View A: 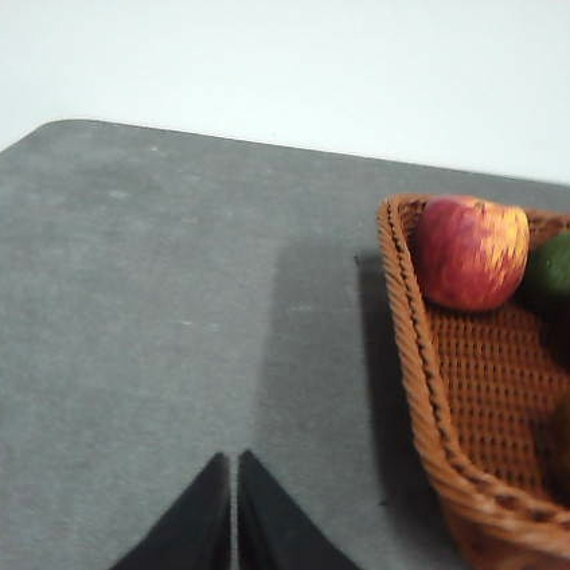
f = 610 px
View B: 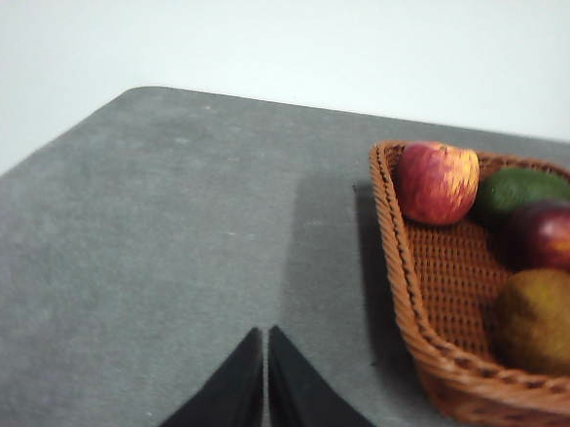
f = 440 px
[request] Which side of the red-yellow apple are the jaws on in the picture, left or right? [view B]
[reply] left
